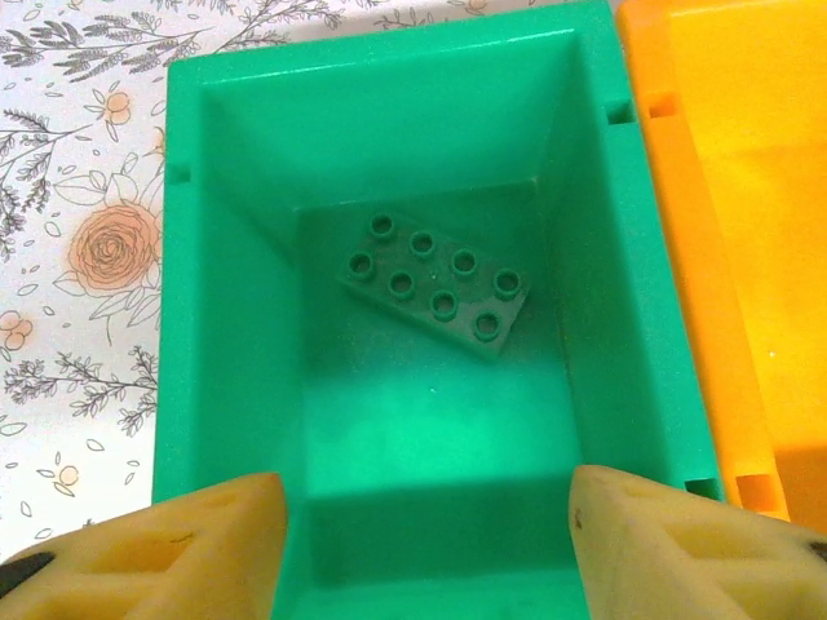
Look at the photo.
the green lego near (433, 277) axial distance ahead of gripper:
9.7 cm
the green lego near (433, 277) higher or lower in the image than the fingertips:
higher
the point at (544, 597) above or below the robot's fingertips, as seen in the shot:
below
